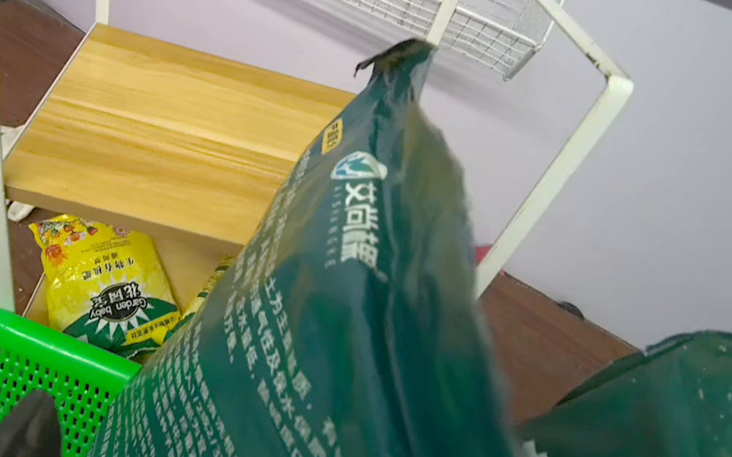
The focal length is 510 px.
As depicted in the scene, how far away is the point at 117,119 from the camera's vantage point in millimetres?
317

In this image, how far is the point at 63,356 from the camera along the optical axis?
316 millimetres

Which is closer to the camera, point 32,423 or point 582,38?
point 32,423

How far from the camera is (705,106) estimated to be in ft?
1.938

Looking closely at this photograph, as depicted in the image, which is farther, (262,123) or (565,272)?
(565,272)

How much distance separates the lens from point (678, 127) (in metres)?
0.608

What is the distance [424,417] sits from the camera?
78mm

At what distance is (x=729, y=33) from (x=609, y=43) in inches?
3.47

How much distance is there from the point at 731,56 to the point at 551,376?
0.343m

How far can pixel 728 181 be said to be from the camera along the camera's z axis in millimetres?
626

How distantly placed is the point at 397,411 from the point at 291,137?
32.6 centimetres

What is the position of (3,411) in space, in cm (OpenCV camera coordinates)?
(-25.7, 12.5, 33.6)

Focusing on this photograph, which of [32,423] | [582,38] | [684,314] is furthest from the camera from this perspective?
[684,314]

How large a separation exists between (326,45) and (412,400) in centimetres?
61.1

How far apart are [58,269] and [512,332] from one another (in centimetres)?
50.9

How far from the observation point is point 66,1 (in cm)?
68.6

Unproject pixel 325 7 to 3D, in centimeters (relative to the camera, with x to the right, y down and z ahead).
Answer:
(-4.8, -25.4, 61.2)

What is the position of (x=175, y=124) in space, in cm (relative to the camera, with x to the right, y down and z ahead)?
(-13.4, -6.7, 33.8)

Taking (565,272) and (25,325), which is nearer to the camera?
(25,325)

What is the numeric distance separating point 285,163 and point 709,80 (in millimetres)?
439

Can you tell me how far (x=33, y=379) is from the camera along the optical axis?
322mm

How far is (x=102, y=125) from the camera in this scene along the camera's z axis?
0.307 m

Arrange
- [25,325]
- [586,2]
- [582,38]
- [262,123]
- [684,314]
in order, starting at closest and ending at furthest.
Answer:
[582,38], [25,325], [262,123], [586,2], [684,314]
